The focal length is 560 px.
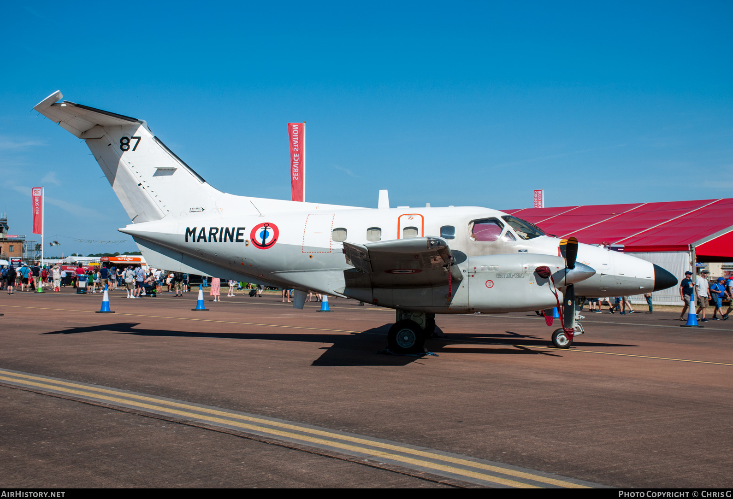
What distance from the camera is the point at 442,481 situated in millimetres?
4417

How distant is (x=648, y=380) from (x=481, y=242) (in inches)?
169

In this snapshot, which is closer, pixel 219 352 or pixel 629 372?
pixel 629 372

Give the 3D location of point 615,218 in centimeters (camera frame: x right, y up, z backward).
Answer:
(1592, 197, -3599)

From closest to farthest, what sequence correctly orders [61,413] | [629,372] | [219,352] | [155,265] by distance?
1. [61,413]
2. [629,372]
3. [219,352]
4. [155,265]

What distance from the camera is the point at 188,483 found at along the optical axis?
4.34m

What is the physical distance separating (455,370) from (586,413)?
332 centimetres

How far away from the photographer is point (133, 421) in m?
6.17

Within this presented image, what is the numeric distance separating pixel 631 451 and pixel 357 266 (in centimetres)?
707

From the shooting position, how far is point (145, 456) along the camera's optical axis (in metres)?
4.99

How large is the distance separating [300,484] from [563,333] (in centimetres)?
963

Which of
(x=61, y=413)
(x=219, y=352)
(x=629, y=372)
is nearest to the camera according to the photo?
(x=61, y=413)

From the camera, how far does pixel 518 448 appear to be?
531 cm

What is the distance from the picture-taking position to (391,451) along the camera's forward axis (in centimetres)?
519

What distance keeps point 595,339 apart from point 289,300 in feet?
65.2

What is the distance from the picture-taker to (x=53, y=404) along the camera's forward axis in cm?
693

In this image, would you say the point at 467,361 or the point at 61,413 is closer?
the point at 61,413

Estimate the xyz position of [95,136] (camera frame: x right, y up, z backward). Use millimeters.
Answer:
(-6939, 2904, -14414)

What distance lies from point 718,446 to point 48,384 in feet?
27.6

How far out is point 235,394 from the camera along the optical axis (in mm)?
7708

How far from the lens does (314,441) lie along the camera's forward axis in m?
5.49

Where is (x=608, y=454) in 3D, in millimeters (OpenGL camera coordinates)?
(2204, -1875, -5122)

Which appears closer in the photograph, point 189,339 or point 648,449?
point 648,449
